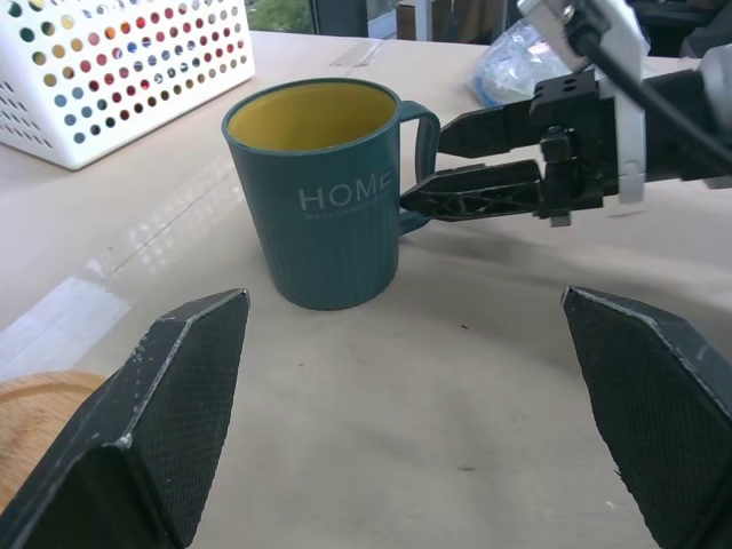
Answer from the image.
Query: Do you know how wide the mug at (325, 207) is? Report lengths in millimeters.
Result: 72 mm.
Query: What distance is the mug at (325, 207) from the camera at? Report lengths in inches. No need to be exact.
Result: 8 in.
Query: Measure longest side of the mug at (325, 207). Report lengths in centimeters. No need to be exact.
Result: 12 cm.
